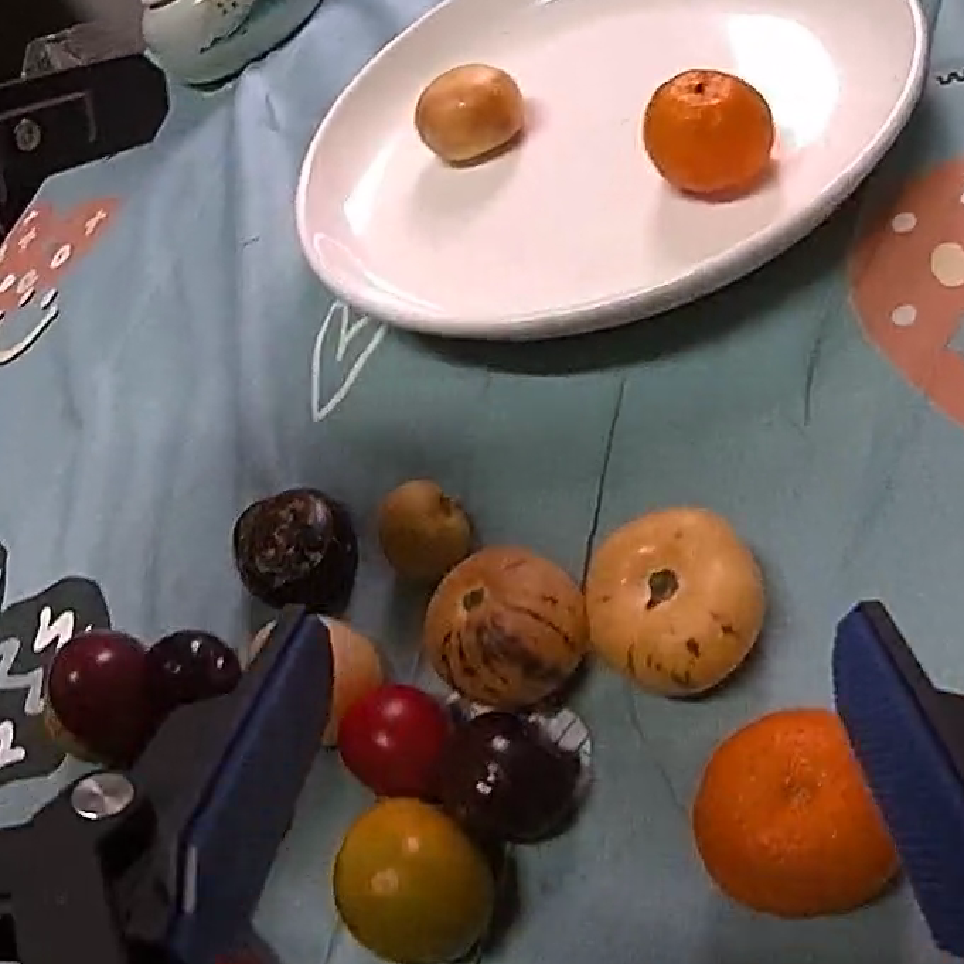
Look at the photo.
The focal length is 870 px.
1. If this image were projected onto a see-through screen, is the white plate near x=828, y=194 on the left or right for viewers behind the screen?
left
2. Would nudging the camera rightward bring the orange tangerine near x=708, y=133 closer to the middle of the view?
yes
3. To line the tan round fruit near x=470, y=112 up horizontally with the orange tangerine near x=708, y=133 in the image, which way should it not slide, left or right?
left
